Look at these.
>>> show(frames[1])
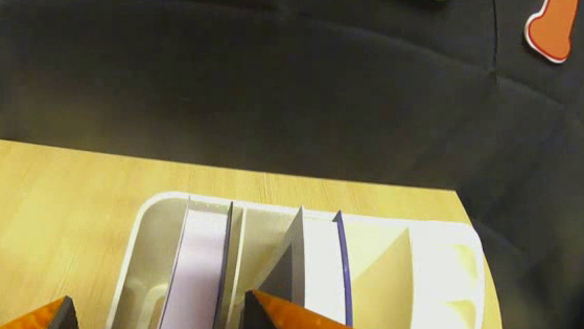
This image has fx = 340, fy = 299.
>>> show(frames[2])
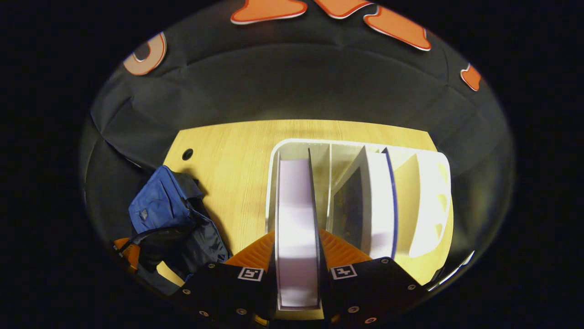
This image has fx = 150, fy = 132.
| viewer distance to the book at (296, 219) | 12.5cm |
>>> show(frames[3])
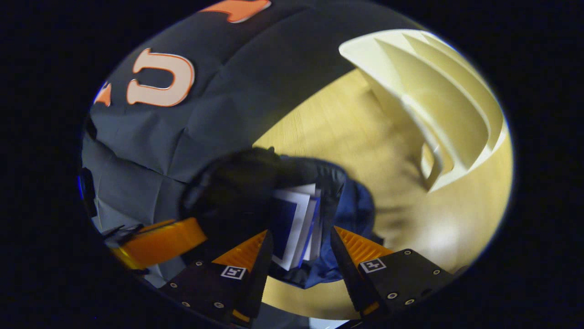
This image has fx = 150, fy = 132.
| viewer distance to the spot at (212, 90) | 35.2cm |
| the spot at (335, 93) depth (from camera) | 39.3cm |
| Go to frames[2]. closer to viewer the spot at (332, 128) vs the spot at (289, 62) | the spot at (289, 62) |
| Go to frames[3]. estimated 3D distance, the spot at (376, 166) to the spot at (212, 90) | 50.8cm |
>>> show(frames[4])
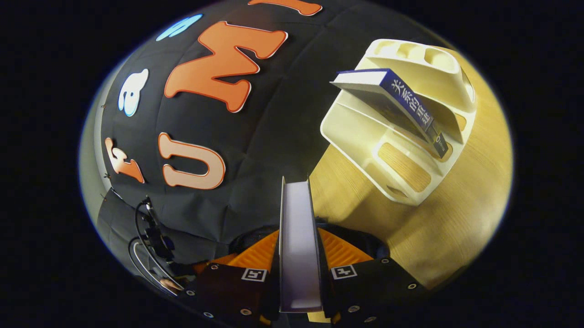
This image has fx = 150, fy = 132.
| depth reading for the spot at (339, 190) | 47.6cm |
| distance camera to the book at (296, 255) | 9.8cm |
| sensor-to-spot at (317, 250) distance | 9.8cm |
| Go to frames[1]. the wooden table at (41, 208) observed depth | 37.1cm |
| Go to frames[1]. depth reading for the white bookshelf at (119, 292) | 18.5cm |
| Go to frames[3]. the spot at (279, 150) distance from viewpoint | 48.8cm |
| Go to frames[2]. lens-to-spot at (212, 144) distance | 44.4cm |
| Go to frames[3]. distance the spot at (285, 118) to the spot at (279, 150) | 16.3cm |
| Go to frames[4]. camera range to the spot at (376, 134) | 32.3cm |
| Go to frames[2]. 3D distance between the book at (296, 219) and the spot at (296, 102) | 34.6cm |
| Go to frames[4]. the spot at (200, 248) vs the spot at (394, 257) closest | the spot at (394, 257) |
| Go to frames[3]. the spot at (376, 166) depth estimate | 25.0cm |
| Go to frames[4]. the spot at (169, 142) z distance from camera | 37.9cm |
